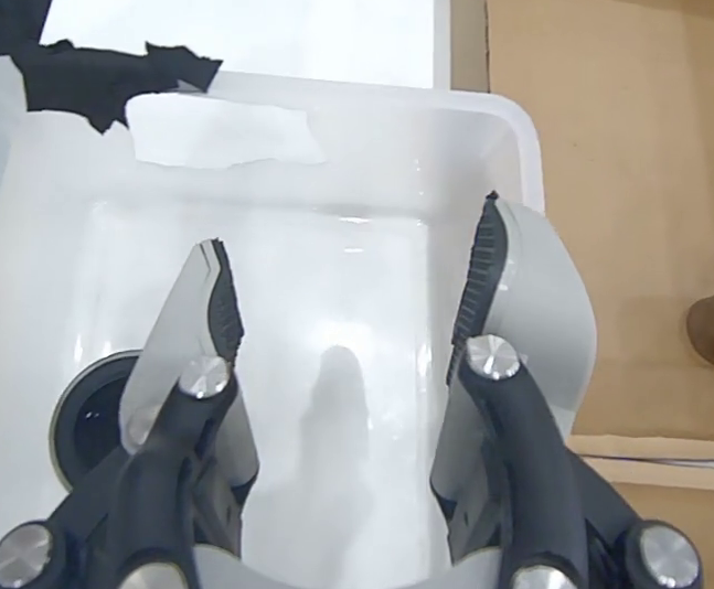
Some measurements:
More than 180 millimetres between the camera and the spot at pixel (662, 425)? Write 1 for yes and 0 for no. 1
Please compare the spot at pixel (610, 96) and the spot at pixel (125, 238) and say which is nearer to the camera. the spot at pixel (125, 238)
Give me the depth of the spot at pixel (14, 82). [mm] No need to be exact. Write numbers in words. one hundred seventy-two millimetres
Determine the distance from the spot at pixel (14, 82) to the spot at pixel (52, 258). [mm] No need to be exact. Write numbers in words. one hundred one millimetres
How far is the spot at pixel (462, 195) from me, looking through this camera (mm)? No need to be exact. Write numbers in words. two hundred thirty-eight millimetres
